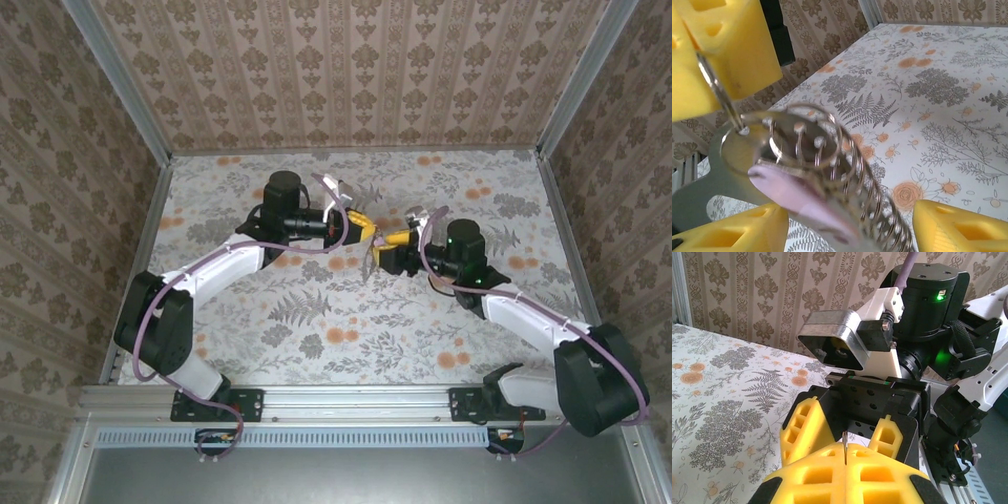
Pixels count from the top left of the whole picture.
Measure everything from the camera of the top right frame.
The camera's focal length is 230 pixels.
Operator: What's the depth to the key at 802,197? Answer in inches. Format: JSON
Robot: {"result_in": 3.2}
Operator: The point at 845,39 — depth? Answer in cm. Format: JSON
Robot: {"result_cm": 80.3}
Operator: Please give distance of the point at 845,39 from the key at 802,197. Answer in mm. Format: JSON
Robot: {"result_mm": 796}
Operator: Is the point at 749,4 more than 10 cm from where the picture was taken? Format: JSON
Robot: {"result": false}
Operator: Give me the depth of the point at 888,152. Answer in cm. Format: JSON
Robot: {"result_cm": 35.8}
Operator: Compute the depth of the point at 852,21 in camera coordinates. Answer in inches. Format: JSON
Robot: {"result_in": 31.2}
